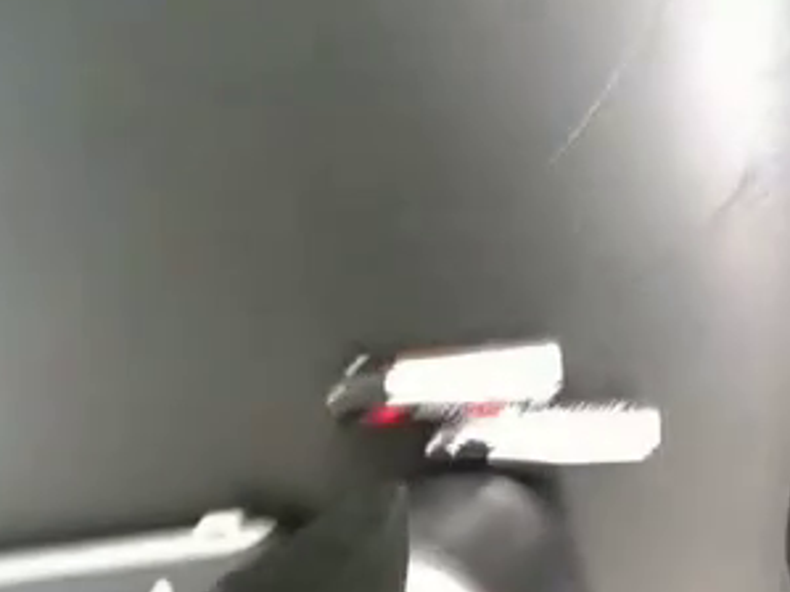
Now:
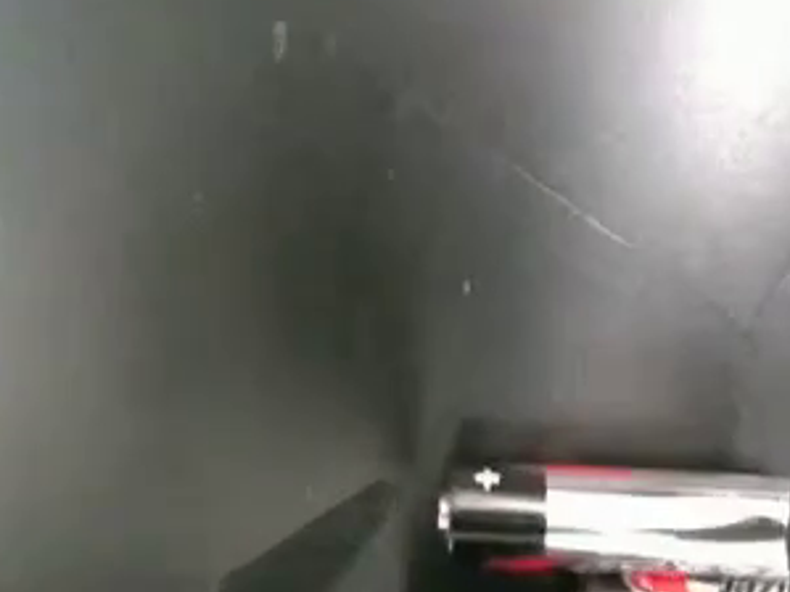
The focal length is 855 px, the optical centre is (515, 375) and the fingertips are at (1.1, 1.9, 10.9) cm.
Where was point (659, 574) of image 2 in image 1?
[482, 409]
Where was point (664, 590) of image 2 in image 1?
[484, 419]
